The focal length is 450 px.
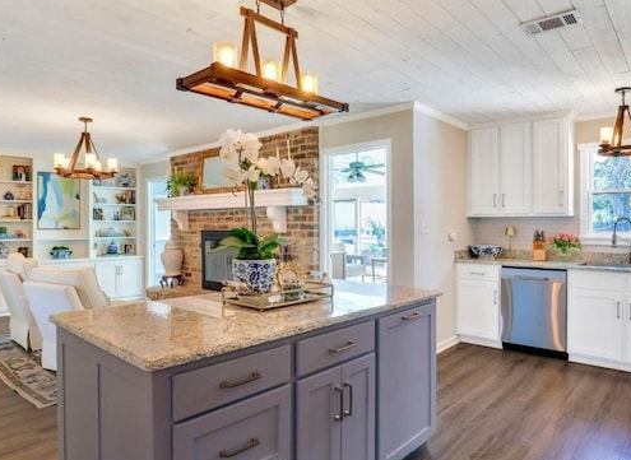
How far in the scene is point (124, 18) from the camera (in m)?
2.46

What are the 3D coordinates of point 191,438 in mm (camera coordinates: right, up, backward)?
(-393, -666, -1411)

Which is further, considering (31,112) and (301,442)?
(31,112)

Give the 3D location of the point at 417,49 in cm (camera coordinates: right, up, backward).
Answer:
(66, 117, -292)

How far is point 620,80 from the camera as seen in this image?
141 inches

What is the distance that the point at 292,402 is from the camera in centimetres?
173

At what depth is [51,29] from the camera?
2589mm

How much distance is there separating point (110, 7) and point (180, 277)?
483 cm

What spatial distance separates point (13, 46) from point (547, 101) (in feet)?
13.9

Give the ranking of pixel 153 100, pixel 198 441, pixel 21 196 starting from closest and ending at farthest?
pixel 198 441 < pixel 153 100 < pixel 21 196

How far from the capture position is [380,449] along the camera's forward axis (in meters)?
2.16

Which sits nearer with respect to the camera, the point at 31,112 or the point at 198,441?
the point at 198,441

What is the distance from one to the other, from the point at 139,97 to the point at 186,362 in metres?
3.22

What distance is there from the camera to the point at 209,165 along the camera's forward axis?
244 inches

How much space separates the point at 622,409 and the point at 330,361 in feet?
8.29

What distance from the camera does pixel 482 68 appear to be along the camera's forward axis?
3271 millimetres

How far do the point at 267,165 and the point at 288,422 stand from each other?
1107 mm

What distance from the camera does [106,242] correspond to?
7696 mm

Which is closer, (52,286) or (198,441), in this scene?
(198,441)

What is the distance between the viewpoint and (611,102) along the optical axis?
4174 millimetres

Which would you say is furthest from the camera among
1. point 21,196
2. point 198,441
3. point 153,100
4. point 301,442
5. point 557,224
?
point 21,196

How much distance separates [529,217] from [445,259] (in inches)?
42.5

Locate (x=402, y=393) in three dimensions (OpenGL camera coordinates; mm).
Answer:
(450, -848, -2323)
